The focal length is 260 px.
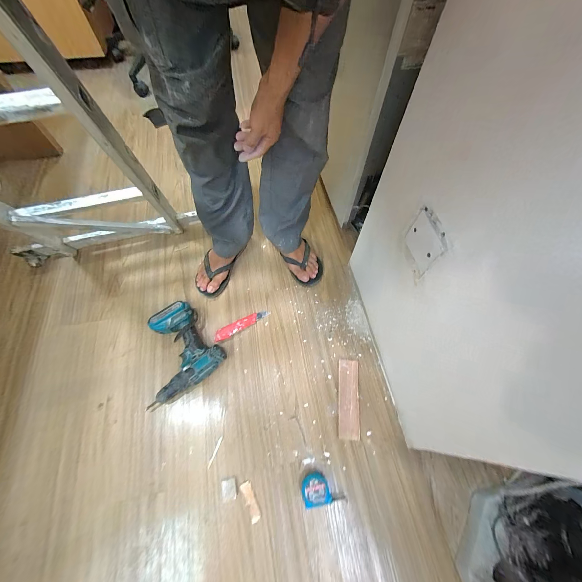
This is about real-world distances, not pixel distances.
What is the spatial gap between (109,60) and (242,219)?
135.1 centimetres

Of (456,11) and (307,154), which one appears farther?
(307,154)

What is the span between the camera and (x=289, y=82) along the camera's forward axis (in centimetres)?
41.4

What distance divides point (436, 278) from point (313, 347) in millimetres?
401

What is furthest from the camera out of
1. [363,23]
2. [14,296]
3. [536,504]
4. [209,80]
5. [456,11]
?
[14,296]

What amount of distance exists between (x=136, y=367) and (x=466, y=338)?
30.23 inches

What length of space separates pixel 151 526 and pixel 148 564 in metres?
0.060

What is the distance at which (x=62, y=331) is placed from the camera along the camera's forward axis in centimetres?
74.7

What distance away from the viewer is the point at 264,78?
0.423 m

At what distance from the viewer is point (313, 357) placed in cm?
73.4

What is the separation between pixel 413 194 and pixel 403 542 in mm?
724

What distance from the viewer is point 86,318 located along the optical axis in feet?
2.537

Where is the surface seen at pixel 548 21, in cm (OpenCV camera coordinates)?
(23.2, -24.2, 23.5)

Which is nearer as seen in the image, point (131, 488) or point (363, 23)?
point (363, 23)

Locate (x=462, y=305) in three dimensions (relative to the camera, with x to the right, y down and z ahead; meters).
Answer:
(0.260, 0.023, 0.397)

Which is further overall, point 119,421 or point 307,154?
point 119,421

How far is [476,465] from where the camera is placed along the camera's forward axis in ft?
2.036

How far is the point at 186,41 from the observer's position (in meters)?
0.429

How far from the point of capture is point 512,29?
26.2cm

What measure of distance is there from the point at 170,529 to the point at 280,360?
0.430 m

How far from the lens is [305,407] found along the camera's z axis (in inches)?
26.67

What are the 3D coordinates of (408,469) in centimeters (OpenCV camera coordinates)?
(27.9, 42.4, 62.3)

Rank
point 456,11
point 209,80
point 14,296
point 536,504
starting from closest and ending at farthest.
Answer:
point 456,11, point 209,80, point 536,504, point 14,296
